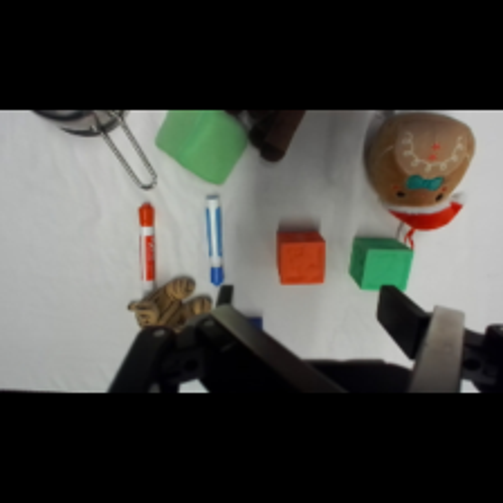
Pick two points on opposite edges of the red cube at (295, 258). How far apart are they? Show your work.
Physical size ≈ 5.6 cm
Opposite edges: (279, 258), (324, 258)
Apparent size = 324 - 279 = 45 px
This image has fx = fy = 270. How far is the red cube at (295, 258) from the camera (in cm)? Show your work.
Depth = focal length · physical size / apparent size = 270 · 5.6 / 45 = 33.6 cm
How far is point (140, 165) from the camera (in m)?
0.353
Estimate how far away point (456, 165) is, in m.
0.274
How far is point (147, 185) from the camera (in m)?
0.361
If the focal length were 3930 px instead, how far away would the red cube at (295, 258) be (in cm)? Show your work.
Depth = focal length · physical size / apparent size = 3930 · 5.6 / 45 = 489.1 cm
